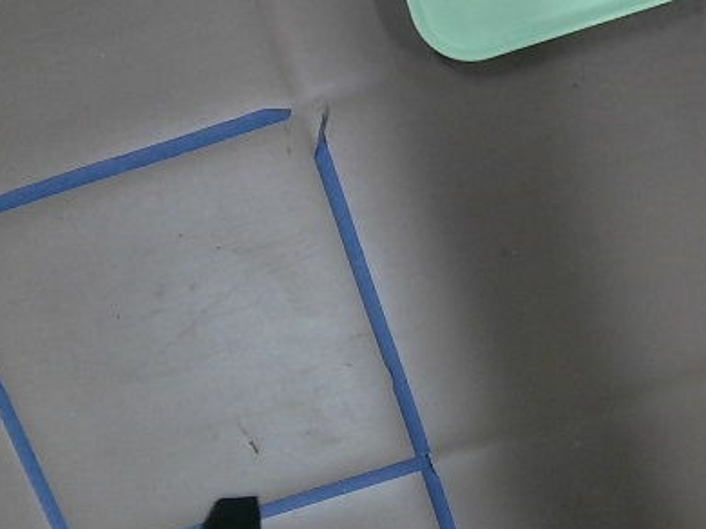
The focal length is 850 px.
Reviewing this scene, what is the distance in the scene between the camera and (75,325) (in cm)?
54.5

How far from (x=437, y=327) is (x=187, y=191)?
0.173 metres

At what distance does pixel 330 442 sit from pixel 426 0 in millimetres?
282

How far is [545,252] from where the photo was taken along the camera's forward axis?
515 mm

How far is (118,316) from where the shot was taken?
0.541 meters

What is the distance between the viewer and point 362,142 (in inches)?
19.90

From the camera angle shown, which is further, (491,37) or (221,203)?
(221,203)

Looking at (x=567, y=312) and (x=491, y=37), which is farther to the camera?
(x=567, y=312)

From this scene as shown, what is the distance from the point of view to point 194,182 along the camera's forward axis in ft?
1.699

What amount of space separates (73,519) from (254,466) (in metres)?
0.125

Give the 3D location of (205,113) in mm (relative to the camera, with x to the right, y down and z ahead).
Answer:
(-86, -89, 507)

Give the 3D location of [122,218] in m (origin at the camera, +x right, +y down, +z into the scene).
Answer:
(-0.138, -0.028, 0.526)

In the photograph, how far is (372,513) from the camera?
56.5 cm

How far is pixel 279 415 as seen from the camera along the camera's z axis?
0.551m

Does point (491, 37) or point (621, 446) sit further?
point (621, 446)

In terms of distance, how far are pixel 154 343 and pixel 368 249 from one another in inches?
5.76

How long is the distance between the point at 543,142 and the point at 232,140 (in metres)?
0.185

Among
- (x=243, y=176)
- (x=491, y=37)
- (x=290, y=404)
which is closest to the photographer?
(x=491, y=37)

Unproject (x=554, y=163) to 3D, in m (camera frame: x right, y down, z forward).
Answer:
(0.122, -0.061, 0.501)

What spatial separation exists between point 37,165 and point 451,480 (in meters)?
0.323

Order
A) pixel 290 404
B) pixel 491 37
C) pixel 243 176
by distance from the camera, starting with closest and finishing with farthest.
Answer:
pixel 491 37 < pixel 243 176 < pixel 290 404

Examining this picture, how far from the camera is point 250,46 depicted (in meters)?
0.496

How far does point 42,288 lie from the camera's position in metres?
0.540
